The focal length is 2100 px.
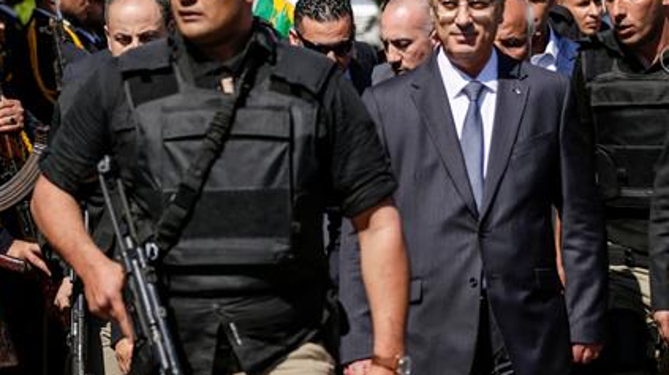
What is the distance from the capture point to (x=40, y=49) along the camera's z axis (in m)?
11.3

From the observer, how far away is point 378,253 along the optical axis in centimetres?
542

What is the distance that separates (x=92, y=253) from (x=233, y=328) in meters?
0.41

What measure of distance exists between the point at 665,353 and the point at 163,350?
116 inches

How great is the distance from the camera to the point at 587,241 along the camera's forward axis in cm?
650

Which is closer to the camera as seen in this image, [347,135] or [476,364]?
[347,135]

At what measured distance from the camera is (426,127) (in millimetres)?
6385

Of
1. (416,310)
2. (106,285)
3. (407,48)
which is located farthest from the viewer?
(407,48)

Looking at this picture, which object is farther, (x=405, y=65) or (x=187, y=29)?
(x=405, y=65)

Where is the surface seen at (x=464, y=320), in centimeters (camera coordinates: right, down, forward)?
(39, 40, 636)

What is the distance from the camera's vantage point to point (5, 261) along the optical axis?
27.1 ft

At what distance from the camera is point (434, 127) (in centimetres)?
638

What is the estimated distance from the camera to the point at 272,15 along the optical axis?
10.3 metres

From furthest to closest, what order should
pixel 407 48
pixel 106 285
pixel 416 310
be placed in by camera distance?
pixel 407 48
pixel 416 310
pixel 106 285

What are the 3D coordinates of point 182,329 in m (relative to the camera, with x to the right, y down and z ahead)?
(-0.39, 0.36, 5.37)

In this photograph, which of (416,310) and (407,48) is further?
(407,48)

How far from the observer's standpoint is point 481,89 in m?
6.49

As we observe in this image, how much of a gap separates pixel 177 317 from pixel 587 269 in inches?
64.8

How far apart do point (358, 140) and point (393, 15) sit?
8.61 feet

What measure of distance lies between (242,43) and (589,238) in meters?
1.52

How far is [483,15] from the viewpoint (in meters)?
6.53

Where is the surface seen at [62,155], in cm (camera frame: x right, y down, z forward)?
(-72, -8, 552)

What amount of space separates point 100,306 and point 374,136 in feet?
2.76
